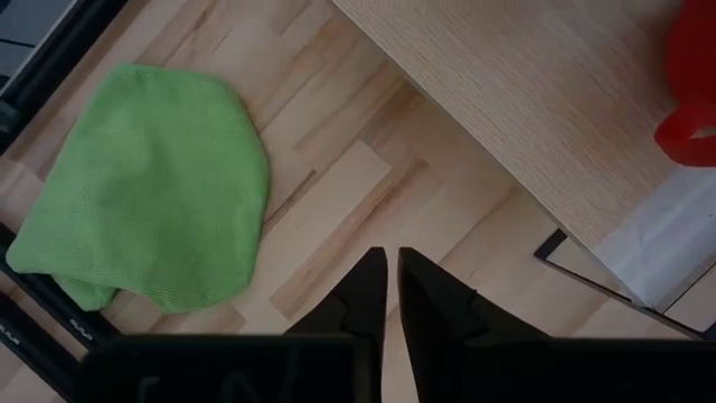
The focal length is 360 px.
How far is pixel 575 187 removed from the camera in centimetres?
18.9

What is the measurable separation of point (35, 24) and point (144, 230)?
233mm

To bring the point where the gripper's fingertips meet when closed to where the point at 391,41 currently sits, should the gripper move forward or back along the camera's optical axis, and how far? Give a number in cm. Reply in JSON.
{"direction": "forward", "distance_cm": 7.9}

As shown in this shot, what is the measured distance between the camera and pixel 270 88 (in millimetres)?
337

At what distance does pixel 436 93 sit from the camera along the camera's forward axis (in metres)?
0.189

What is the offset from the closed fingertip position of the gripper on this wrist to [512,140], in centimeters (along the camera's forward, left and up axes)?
(7.9, -6.9, 5.3)

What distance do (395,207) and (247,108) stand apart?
0.548ft

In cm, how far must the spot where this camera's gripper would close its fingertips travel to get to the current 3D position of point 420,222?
23.3

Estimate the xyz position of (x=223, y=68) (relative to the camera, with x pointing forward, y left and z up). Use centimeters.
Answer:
(33.8, 12.9, 12.8)

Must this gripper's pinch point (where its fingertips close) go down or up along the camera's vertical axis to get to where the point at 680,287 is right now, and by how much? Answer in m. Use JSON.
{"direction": "down", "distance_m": 0.025}

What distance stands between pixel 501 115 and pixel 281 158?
21.3cm

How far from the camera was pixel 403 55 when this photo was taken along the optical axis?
0.619ft

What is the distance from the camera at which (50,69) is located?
33.6 cm

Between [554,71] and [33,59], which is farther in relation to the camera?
[33,59]

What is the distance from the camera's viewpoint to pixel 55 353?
0.355m

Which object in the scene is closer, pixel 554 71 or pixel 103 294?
pixel 554 71

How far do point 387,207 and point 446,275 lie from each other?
0.257 m

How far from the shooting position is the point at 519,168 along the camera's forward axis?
189 mm

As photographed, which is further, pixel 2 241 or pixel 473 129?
pixel 2 241

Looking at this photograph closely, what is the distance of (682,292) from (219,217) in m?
0.339

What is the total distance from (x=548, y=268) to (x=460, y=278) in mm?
82

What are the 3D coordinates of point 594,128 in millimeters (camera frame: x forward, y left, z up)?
(186, -121, 40)

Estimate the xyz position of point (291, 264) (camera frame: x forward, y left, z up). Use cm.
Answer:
(34.7, 6.6, -5.7)

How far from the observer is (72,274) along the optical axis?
30.1 cm

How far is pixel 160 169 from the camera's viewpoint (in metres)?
0.336
